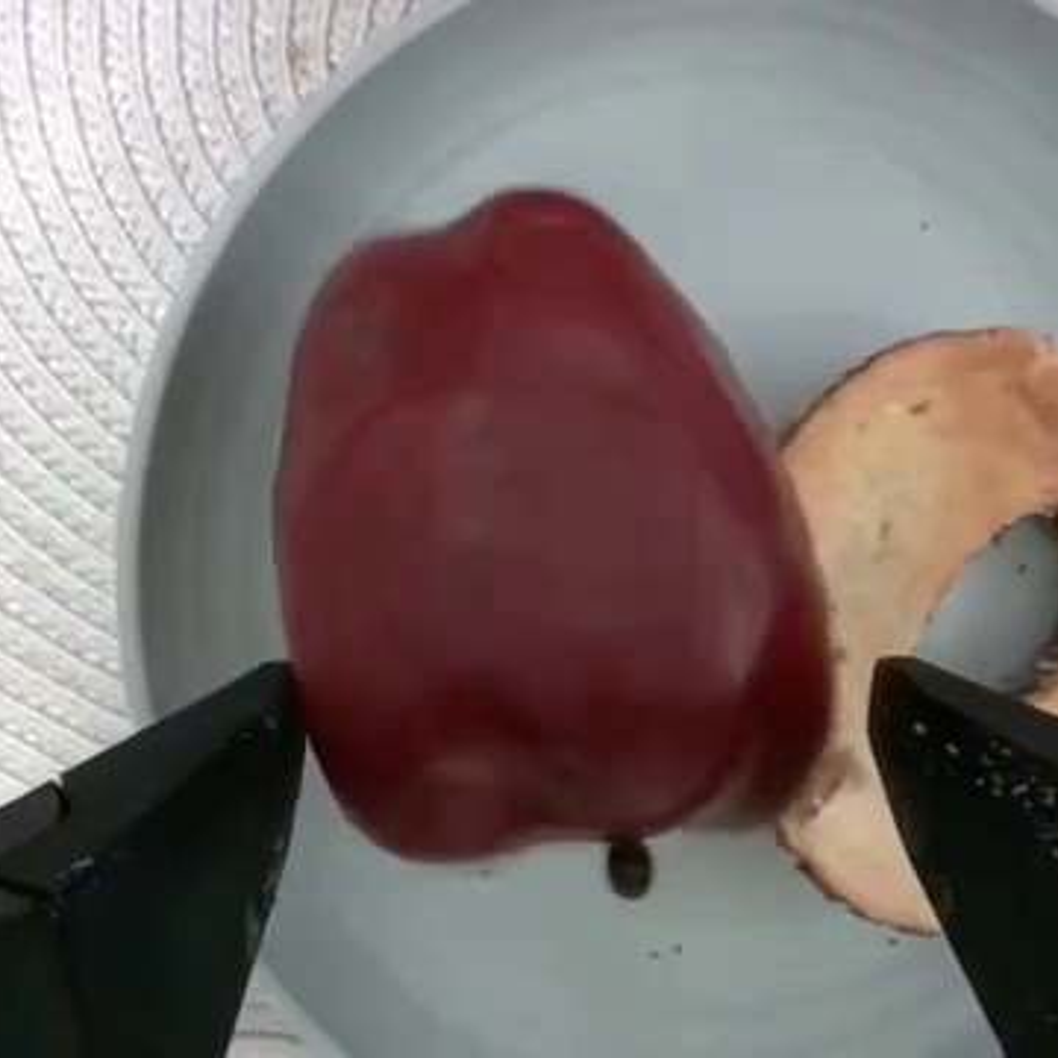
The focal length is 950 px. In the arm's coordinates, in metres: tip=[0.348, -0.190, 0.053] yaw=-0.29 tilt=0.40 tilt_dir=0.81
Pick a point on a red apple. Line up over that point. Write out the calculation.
Red apple: pixel (556, 612)
Spot straight below the gripper: (590, 704)
Gap right in the picture ≈ -0.005 m
Gap up in the picture ≈ 0.011 m
Picture right, in the arm's axes = (cos(yaw), sin(yaw)) = (cos(-0.29), sin(-0.29)) = (0.958, -0.286)
Picture up, in the arm's axes = (-sin(yaw), cos(yaw)) = (0.286, 0.958)
Move = gap right * picture right + gap up * picture up = -0.005 * (0.958, -0.286) + 0.011 * (0.286, 0.958) = (-0.002, 0.012) m
Goal = tip + move = (0.348, -0.190) + (-0.002, 0.012) = (0.346, -0.178) m
Length of the move = sqrt((-0.002)^2 + 0.012^2) = 0.012 m
Lined up already (within 0.02 m)? 0.012 < 0.02, so yes
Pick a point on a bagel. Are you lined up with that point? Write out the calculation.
Bagel: pixel (980, 430)
Spot straight below the gripper: (590, 704)
Gap right in the picture ≈ 0.074 m
Gap up in the picture ≈ 0.037 m
Picture right, in the arm's axes = (cos(yaw), sin(yaw)) = (cos(-0.29), sin(-0.29)) = (0.958, -0.286)
Picture up, in the arm's axes = (-sin(yaw), cos(yaw)) = (0.286, 0.958)
Move = gap right * picture right + gap up * picture up = 0.074 * (0.958, -0.286) + 0.037 * (0.286, 0.958) = (0.081, 0.014) m
Goal = tip + move = (0.348, -0.190) + (0.081, 0.014) = (0.429, -0.176) m
Length of the move = sqrt(0.081^2 + 0.014^2) = 0.082 m
Lined up (within 0.02 m)? 0.082 >= 0.02, so no
